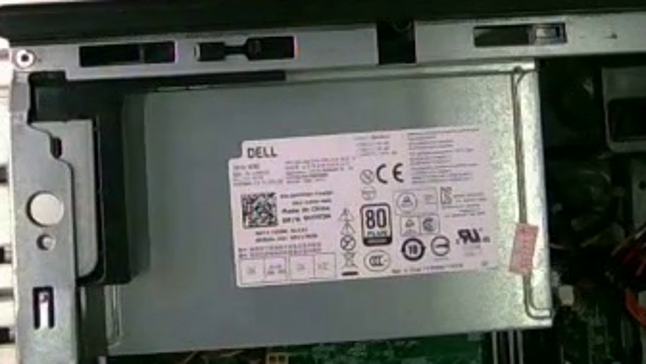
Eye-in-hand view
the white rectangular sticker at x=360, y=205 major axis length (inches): 3.0
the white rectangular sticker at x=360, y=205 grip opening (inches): 1.6
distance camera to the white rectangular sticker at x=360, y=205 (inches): 8.8
